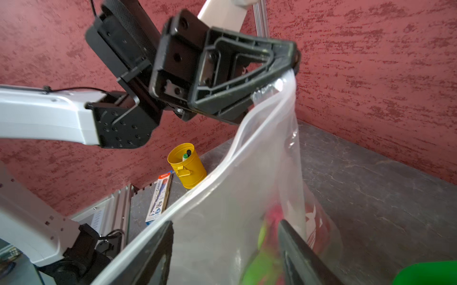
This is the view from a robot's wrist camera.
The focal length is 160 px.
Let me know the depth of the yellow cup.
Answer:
Approximately 19.7 inches.
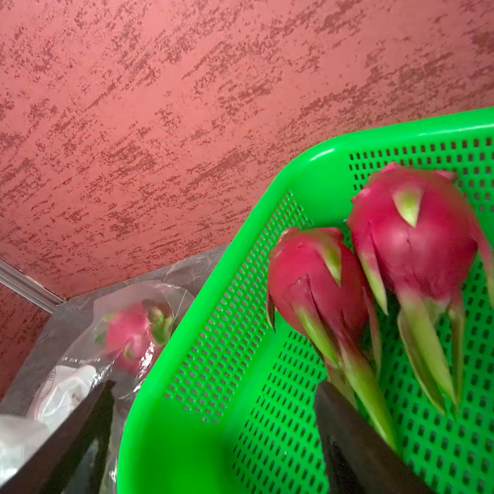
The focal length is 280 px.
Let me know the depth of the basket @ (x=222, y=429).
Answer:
Approximately 10.9 inches.
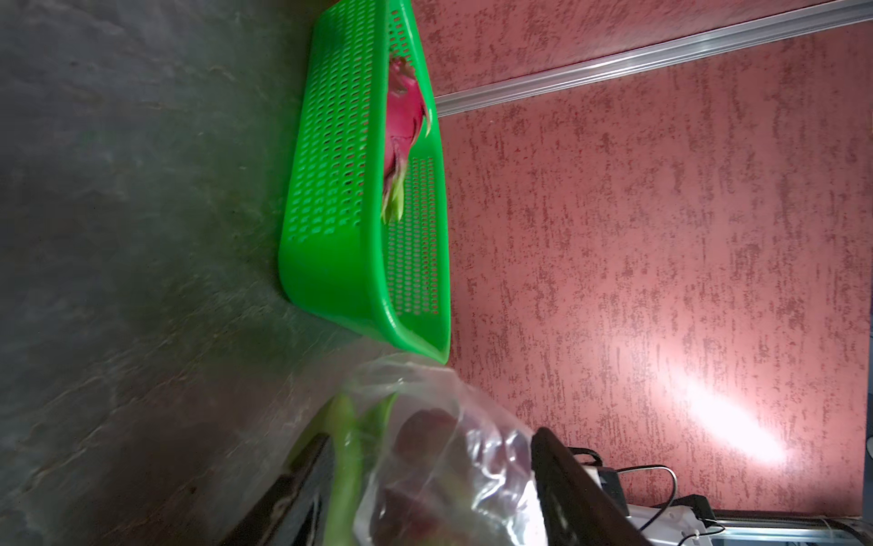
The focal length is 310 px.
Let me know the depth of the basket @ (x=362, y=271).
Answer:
Approximately 7.2 inches.
